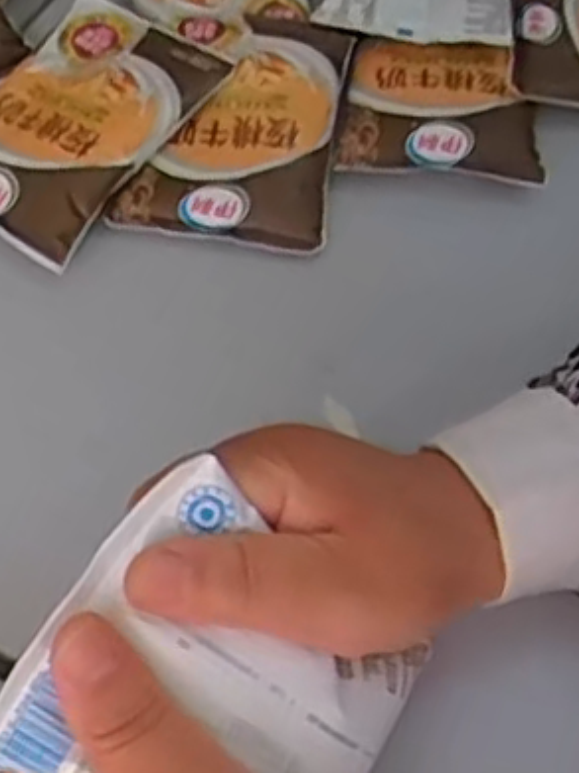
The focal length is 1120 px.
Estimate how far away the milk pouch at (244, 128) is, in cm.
52.7
